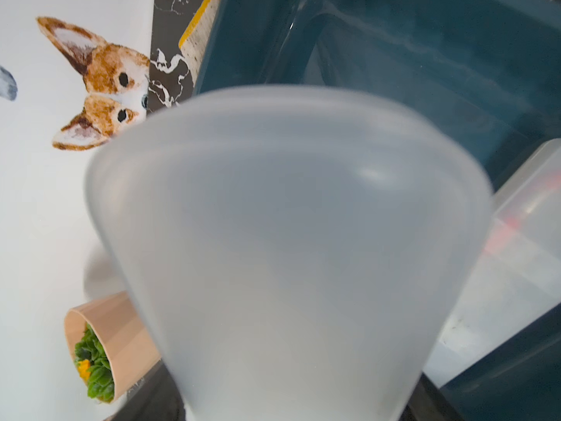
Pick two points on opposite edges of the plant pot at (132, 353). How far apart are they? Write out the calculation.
Real size ~ 12.6 cm
Edge pixels: (86, 303), (131, 386)
Size in pixels = sqrt((131 - 86)**2 + (386 - 303)**2) = 94 px
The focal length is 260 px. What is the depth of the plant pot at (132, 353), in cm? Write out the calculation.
Depth = focal length * real size / size in pixels = 260 * 12.6 / 94 = 34.9 cm
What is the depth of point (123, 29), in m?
0.351
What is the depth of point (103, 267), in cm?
48.4
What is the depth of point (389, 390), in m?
0.067
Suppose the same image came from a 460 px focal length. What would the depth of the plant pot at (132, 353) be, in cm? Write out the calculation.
Depth = focal length * real size / size in pixels = 460 * 12.6 / 94 = 61.7 cm
